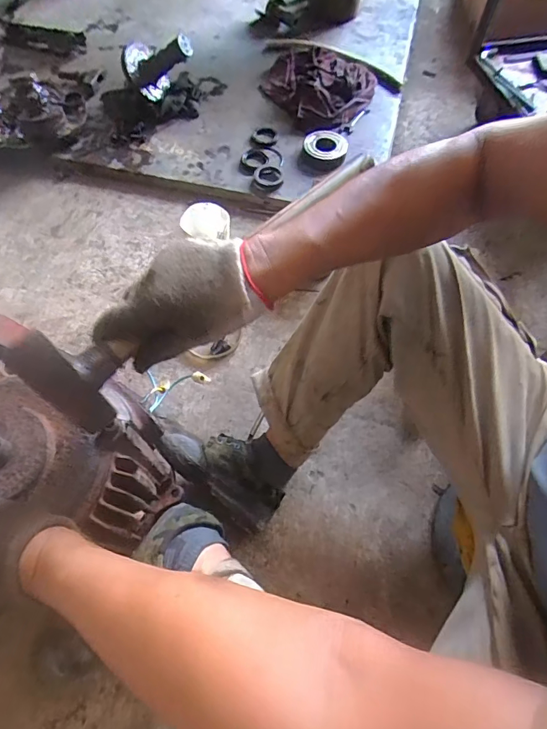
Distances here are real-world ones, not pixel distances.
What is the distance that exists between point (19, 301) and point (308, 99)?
0.86 metres

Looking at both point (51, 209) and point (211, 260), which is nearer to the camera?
point (211, 260)

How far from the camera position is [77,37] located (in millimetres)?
1203

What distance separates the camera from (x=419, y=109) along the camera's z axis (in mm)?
1151

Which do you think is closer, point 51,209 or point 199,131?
point 51,209

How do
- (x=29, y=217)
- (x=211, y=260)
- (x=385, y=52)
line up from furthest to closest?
1. (x=385, y=52)
2. (x=29, y=217)
3. (x=211, y=260)

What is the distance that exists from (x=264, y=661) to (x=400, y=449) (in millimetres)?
576

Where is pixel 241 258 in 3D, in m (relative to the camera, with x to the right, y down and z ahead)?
(-0.025, -0.085, 0.336)

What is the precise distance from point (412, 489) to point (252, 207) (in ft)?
2.29

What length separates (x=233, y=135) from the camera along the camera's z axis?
1.04 meters

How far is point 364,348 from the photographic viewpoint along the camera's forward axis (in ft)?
1.81

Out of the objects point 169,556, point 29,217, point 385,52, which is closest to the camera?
point 169,556

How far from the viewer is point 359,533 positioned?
67.2 centimetres

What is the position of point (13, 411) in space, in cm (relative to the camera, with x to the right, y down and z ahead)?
(-24.9, 4.5, 40.2)

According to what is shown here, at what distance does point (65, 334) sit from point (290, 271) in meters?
0.64

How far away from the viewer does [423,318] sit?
51.7 centimetres

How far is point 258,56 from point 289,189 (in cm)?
59.1

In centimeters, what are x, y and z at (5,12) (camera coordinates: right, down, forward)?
(-83.8, -109.9, 131.2)

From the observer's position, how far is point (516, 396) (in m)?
0.49

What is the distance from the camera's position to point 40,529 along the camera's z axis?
336 mm

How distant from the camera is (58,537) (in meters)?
0.32

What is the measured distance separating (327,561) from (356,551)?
4.9cm
